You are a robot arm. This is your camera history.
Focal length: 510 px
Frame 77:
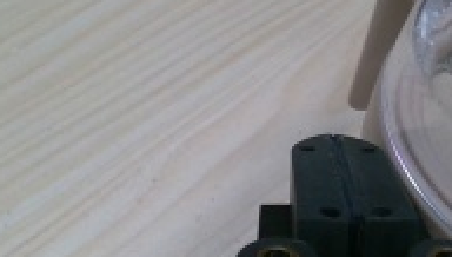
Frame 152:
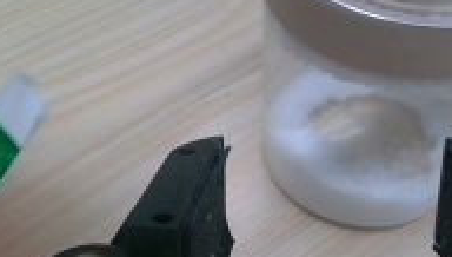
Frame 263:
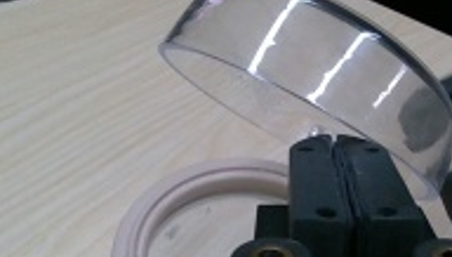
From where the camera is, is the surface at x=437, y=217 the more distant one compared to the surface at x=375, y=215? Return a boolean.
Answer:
true
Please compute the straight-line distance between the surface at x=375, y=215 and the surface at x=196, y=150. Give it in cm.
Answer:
about 24.5 cm
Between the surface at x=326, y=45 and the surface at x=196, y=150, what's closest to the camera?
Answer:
the surface at x=326, y=45
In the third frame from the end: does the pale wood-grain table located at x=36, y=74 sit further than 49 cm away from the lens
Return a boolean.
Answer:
false
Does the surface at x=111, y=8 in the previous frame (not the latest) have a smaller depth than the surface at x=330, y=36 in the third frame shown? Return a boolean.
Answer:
false
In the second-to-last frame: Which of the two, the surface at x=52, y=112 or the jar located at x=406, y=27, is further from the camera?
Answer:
the surface at x=52, y=112
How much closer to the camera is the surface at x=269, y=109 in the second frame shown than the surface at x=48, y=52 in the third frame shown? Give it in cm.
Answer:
20.8 cm
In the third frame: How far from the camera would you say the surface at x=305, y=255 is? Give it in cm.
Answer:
about 7.4 cm
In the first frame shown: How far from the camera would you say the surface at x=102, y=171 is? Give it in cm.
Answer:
about 20.3 cm
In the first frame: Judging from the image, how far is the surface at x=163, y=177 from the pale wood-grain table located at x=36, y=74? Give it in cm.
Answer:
about 8.0 cm
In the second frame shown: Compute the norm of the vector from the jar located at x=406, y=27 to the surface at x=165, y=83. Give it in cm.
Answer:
about 13.2 cm
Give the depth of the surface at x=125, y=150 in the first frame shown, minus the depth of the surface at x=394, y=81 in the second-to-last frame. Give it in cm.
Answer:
7.2 cm
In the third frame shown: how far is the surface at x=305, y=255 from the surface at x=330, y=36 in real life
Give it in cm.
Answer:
about 5.6 cm
